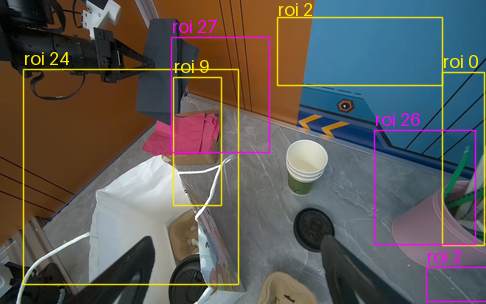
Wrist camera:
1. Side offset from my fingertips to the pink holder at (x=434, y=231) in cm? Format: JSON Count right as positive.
{"right_cm": 34.6}
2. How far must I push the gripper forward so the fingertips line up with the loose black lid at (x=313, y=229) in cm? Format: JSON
{"result_cm": 21.5}
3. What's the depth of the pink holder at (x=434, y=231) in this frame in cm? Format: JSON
{"result_cm": 30.1}
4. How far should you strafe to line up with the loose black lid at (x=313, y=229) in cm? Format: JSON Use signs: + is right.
{"right_cm": 17.4}
